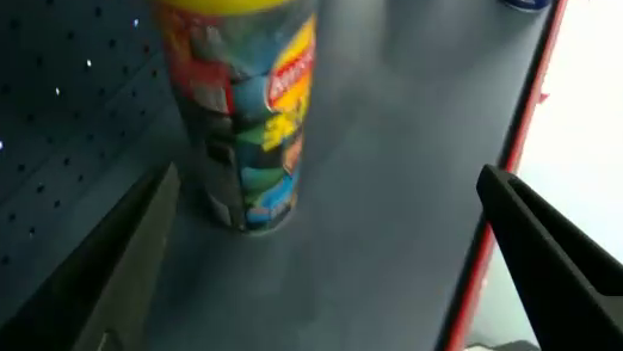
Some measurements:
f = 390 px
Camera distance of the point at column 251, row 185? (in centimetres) Estimated at 23.3 centimetres.
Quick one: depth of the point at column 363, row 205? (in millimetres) 322 millimetres.
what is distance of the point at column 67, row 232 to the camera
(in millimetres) About 295 millimetres from the camera.
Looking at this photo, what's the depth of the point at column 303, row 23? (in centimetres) That's 15.5 centimetres.
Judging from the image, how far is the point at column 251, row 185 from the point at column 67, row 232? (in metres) roughly 0.170 metres
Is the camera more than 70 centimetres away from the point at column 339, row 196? no
